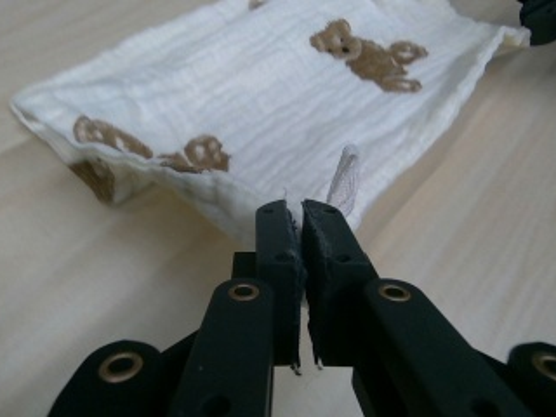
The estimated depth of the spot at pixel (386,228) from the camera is 0.194 m.
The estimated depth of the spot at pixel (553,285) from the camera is 0.196 m.
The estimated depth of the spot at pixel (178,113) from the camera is 0.200 m.
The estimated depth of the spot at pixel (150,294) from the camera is 0.156 m.
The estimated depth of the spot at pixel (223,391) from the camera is 0.050 m.
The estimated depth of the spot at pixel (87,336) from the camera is 0.143 m.
